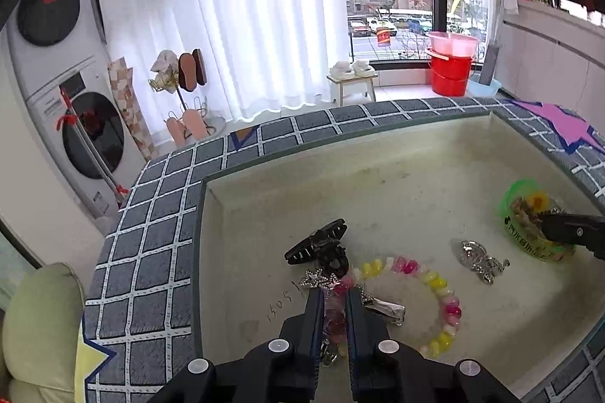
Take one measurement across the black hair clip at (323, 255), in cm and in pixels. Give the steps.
Real size ~ 2.7 cm
Endpoints: (312, 234), (333, 274)
Size in pixels = sqrt((333 - 312)**2 + (274 - 234)**2) = 45 px
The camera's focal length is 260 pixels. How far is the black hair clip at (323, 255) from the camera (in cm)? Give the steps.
Distance = focal length * real size / size in pixels = 260 * 2.7 / 45 = 15.6 cm
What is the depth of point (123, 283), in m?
0.168
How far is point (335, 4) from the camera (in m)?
1.137
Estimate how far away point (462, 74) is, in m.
1.407
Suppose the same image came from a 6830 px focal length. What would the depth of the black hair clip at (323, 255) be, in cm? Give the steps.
Distance = focal length * real size / size in pixels = 6830 * 2.7 / 45 = 409.8 cm
